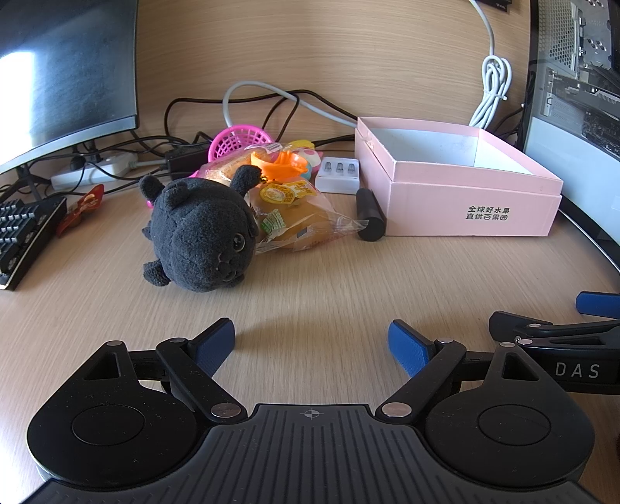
Prompt: What depth does the camera see the open pink box at (469, 206) at?
Response: ~234 mm

Prompt: which of the power strip at (93, 173) and the red wrapper at (79, 207) does the camera see from farther away
Response: The power strip

Prompt: Depth reading at the black cylinder at (370, 219)?
Response: ~246 mm

Prompt: For the log: distance between the power strip at (93, 173) and the open pink box at (469, 206)?
Response: ~549 mm

Prompt: Tell me how far it is between the black cylinder at (370, 219) and the wrapped bread bag at (298, 221).
Response: ~62 mm

Prompt: Where along the depth axis is the white case at (338, 179), counting from the camera?
Response: ~316 mm

Prompt: Ranking the surface at (381, 28) and the wrapped bread bag at (298, 221) by distance from the camera, which comes out farther?
Response: The surface at (381, 28)

